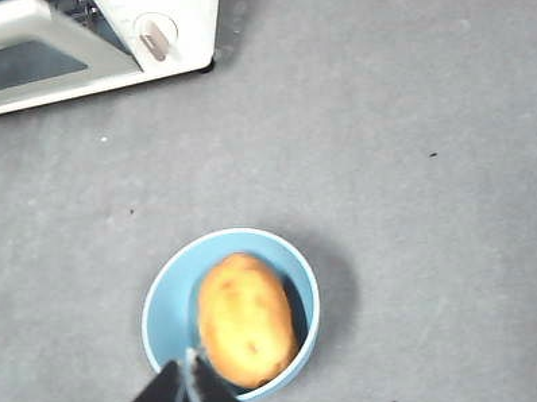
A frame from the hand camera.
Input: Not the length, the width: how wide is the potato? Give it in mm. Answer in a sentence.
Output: The physical width of the potato comes out to 59 mm.
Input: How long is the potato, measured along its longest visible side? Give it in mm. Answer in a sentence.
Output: The longest side of the potato is approximately 89 mm.
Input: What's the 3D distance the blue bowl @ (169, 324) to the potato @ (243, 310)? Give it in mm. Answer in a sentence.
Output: Measured in 3D, the distance from the blue bowl @ (169, 324) to the potato @ (243, 310) is 66 mm.
